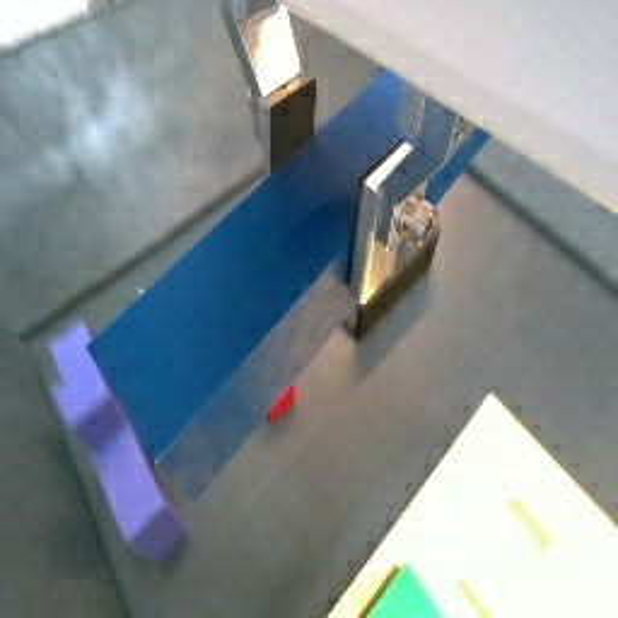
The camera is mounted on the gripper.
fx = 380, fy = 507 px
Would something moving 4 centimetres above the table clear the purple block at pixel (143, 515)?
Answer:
nope
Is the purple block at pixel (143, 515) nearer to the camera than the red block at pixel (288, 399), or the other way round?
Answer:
the purple block
